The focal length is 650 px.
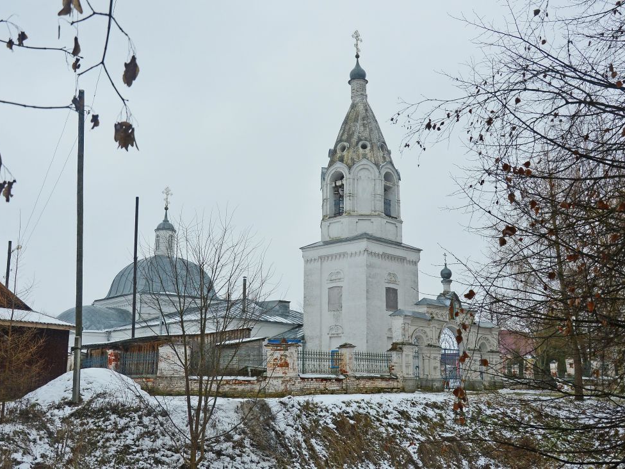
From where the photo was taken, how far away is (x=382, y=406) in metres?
17.1

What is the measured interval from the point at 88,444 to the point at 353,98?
24.6 m

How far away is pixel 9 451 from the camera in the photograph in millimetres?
11246

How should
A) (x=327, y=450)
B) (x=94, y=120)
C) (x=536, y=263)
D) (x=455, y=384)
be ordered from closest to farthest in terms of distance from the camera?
1. (x=94, y=120)
2. (x=536, y=263)
3. (x=327, y=450)
4. (x=455, y=384)

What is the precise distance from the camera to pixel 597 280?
5310 mm

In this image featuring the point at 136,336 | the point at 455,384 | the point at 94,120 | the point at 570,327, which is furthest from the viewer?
the point at 136,336

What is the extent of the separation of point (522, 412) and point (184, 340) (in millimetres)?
12743

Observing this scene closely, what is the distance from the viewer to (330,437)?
14.7 m

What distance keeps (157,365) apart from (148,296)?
24026 millimetres

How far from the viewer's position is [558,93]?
17.0ft

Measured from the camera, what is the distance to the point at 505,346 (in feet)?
24.7

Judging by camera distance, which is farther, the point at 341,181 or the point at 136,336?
the point at 136,336

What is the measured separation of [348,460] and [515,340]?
6691 mm

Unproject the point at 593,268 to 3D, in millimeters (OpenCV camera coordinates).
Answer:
(2357, 282, 5467)

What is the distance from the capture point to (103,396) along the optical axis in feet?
46.6

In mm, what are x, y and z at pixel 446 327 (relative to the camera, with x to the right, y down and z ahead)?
(5501, 3815, 26774)

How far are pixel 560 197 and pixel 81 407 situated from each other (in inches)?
445

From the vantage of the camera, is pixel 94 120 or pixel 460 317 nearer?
pixel 94 120

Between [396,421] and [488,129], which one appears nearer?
[488,129]

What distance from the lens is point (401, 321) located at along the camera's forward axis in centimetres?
2536

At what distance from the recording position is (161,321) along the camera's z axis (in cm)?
3118

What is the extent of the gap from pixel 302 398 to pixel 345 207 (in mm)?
15772

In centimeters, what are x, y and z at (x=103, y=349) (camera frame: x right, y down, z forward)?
(-886, 487, 2723)
